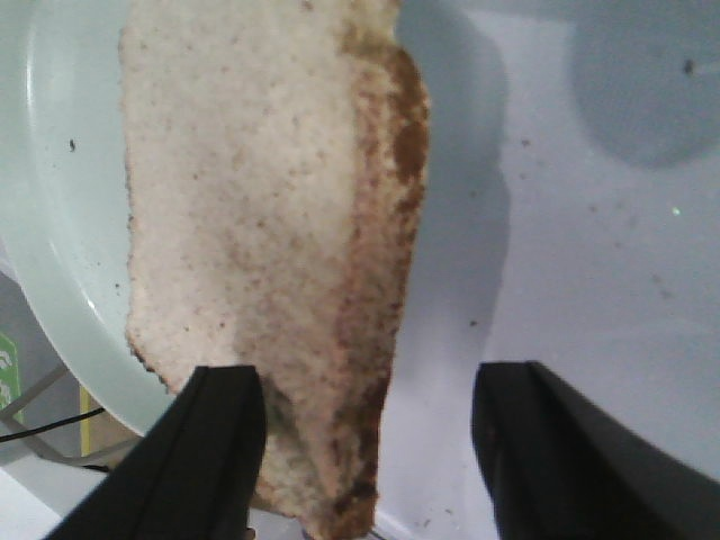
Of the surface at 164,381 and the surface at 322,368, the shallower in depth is the surface at 322,368.
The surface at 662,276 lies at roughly 11.0 centimetres from the camera.
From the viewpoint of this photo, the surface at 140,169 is 16.0 centimetres away.
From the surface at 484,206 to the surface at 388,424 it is 7.0 centimetres.
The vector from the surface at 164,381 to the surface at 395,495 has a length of 7.5 centimetres.
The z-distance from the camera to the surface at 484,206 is 12.7 centimetres.
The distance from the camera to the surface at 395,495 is 16.3 centimetres.
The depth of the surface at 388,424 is 15.8 centimetres.
